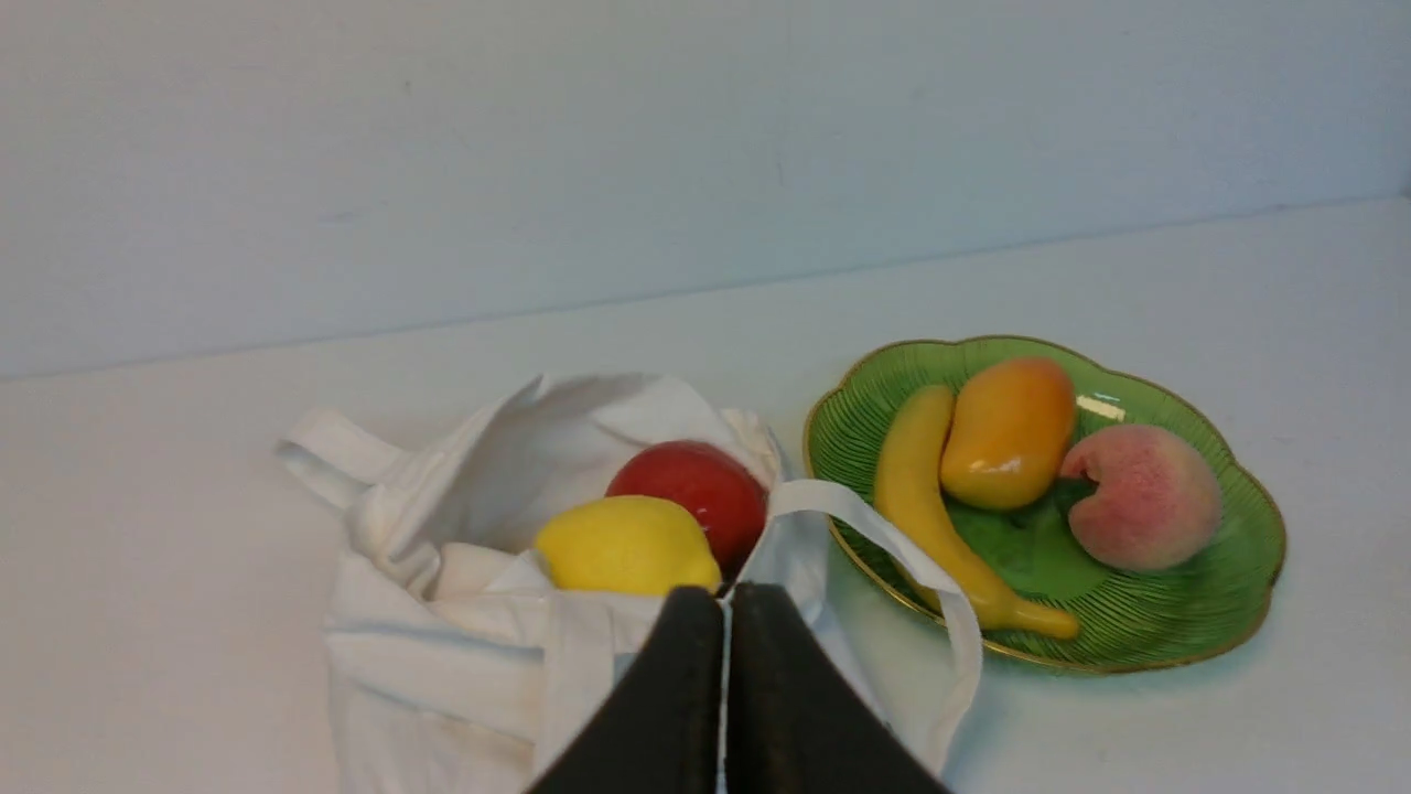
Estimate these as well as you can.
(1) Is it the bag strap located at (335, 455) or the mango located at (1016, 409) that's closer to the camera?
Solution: That's the bag strap.
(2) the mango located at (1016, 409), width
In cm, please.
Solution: My estimate is 6.3cm.
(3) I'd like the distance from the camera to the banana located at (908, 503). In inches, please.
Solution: About 19.7in.
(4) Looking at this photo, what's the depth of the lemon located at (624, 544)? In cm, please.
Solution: Estimated at 38.9cm.
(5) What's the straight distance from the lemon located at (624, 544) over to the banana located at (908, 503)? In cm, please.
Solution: approx 17.3cm
